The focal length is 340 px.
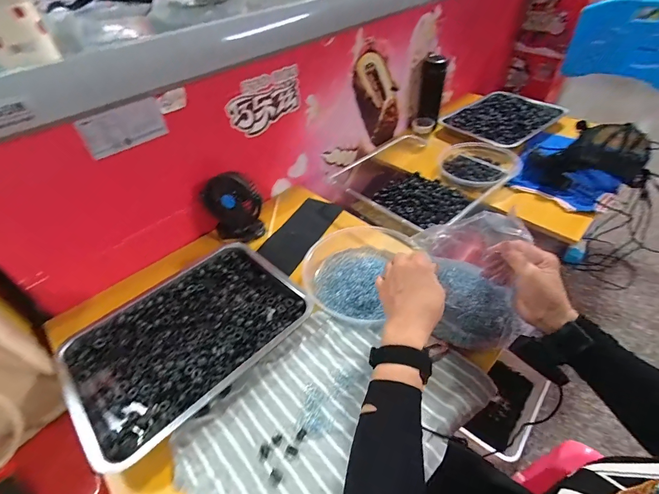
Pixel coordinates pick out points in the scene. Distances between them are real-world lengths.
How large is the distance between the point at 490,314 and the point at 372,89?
2.397 ft

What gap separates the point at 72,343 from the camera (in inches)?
21.18

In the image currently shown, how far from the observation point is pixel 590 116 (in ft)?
5.582

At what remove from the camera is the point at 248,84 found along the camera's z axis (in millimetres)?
664

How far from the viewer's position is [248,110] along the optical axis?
2.306ft

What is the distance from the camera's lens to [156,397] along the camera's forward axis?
1.614 feet

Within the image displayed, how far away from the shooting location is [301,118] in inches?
32.18

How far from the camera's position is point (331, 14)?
877mm

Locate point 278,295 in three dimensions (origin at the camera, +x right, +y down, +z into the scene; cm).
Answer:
(-9.1, 8.5, 60.3)

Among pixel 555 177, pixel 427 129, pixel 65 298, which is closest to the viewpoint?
pixel 65 298

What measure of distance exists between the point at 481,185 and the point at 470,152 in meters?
0.171

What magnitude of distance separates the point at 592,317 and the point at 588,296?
9.6 centimetres

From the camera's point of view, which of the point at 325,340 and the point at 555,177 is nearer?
the point at 325,340

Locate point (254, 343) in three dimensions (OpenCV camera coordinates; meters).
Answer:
(-0.117, 0.150, 0.536)

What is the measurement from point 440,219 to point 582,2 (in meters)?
1.224

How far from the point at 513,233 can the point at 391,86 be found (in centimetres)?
71.0

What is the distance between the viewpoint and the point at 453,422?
1.500 feet

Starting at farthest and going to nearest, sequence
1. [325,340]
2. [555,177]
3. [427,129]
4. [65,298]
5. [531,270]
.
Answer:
[427,129] > [555,177] > [65,298] > [325,340] > [531,270]

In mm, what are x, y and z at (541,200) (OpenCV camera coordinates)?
(533, -117, 862)

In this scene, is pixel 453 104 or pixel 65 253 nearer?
pixel 65 253

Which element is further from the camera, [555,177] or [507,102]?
[507,102]

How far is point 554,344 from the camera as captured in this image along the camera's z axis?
441mm

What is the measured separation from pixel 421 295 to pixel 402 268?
4.3 cm
